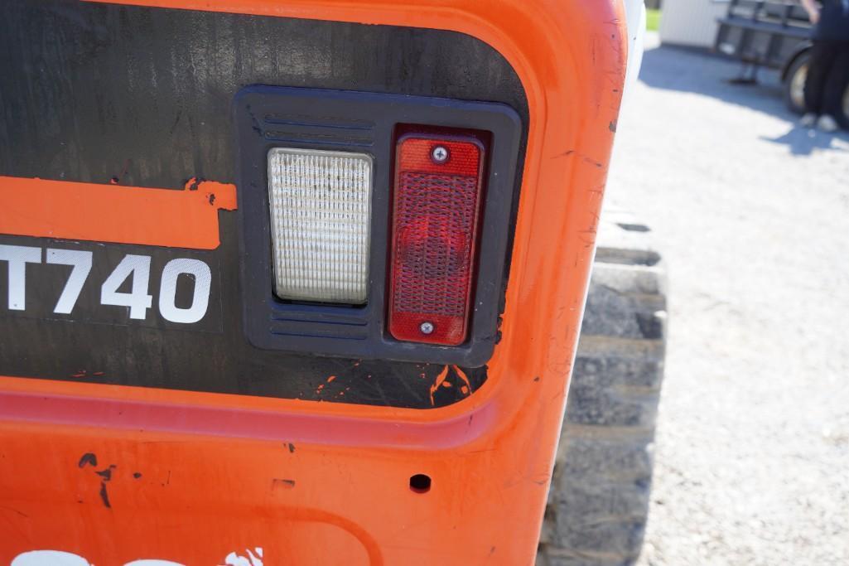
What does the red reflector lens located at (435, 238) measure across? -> 6.3 cm.
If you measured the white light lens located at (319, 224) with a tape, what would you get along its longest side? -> 11.3 cm.
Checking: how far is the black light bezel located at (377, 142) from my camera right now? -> 81.4 cm.
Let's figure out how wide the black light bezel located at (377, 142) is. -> 21.2 cm.
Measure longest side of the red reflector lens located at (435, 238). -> 15.3 cm.
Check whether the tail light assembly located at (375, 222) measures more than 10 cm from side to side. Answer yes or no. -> Yes.
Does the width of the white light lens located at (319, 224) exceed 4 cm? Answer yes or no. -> Yes.
